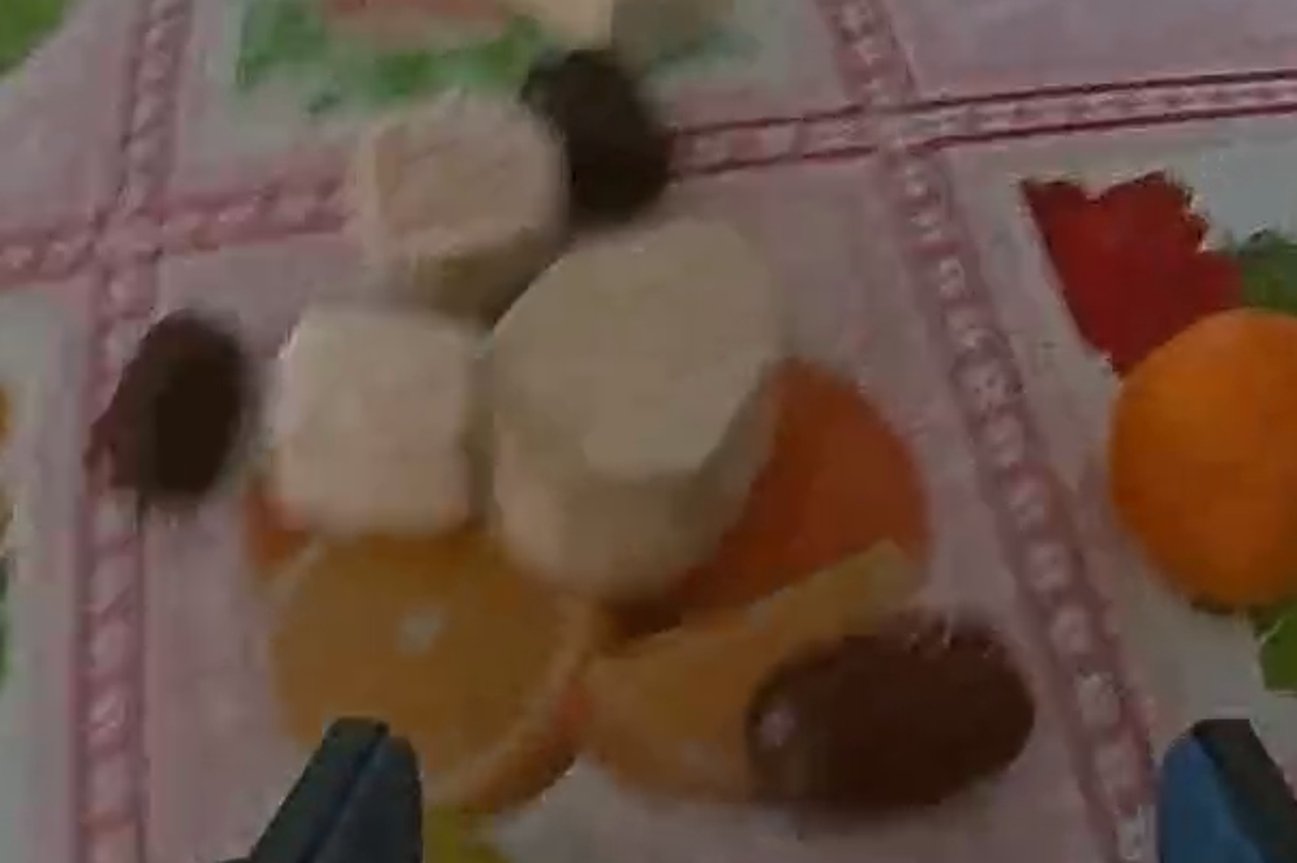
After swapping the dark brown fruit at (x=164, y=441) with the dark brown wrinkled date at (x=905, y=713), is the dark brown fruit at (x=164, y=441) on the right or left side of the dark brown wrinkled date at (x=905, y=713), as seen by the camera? right
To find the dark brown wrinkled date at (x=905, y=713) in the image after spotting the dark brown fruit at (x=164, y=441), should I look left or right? right
